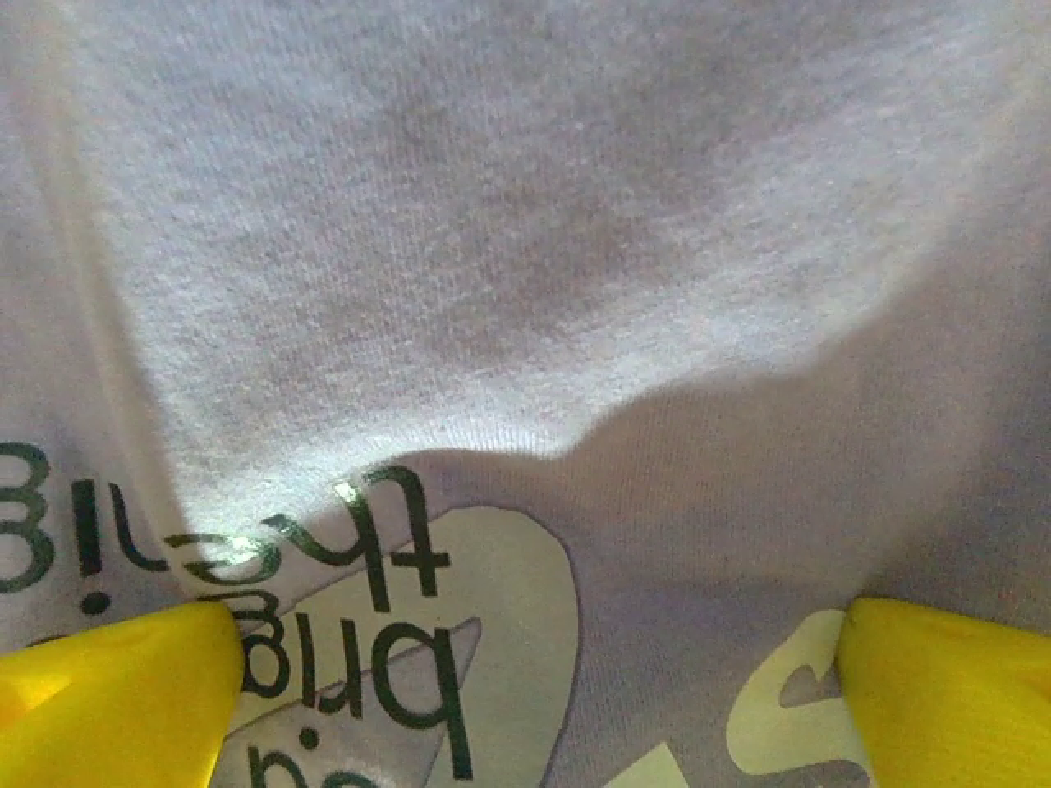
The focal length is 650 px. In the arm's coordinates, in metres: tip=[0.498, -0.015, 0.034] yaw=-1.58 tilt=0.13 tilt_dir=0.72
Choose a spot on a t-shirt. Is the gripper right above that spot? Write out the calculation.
T-shirt: pixel (523, 348)
Where the gripper would land: (537, 633)
Offset right in the image ≈ -0.001 m
Offset up in the image ≈ 0.043 m
Image right, in the arm's axes = (cos(yaw), sin(yaw)) = (cos(-1.58), sin(-1.58)) = (-0.009, -1.000)
Image up, in the arm's axes = (-sin(yaw), cos(yaw)) = (1.000, -0.009)
Move = offset right * image right + offset up * image up = -0.001 * (-0.009, -1.000) + 0.043 * (1.000, -0.009) = (0.043, 0.001) m
New position = tip + move = (0.498, -0.015) + (0.043, 0.001) = (0.541, -0.014) m
Length of the move = sqrt(0.043^2 + 0.001^2) = 0.043 m
Lined up (within 0.02 m)? 0.043 >= 0.02, so no
